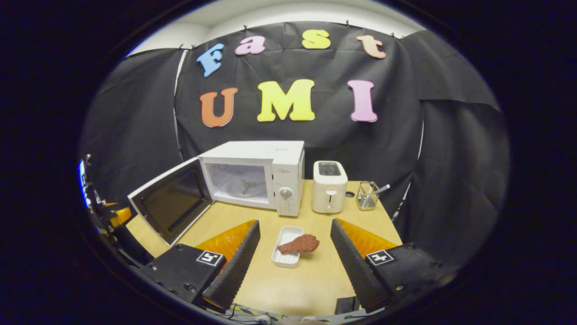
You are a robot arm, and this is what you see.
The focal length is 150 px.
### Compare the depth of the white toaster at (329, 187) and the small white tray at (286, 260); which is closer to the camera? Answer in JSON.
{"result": "small white tray"}

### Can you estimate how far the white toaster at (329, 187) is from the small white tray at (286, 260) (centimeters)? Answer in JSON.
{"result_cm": 30.0}

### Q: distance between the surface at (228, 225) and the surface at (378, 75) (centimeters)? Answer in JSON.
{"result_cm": 120.7}

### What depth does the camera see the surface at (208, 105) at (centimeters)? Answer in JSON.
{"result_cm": 85.1}

